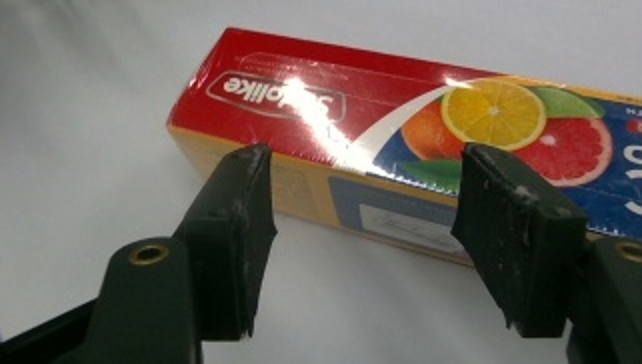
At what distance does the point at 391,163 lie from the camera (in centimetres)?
13.9

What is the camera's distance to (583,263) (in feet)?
0.239

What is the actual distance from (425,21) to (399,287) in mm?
147

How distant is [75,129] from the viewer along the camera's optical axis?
23.5cm

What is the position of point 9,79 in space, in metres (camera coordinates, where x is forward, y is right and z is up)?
(0.267, -0.188, 0.062)

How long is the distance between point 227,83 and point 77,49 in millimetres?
161

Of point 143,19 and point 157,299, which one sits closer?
point 157,299

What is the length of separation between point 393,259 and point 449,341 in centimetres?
3.6

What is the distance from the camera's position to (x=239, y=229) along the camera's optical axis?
76mm

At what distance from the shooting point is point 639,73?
195mm

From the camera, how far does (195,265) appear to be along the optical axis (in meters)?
0.075

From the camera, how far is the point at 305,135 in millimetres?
149

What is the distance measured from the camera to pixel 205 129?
15.6 cm

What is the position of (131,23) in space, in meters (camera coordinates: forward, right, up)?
(0.274, -0.119, 0.100)

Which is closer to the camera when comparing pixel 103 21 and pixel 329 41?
pixel 329 41

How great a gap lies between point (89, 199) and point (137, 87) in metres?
0.070

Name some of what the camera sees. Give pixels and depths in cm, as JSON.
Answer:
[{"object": "box", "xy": [459, 121], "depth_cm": 14.3}]

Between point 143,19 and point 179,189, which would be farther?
point 143,19
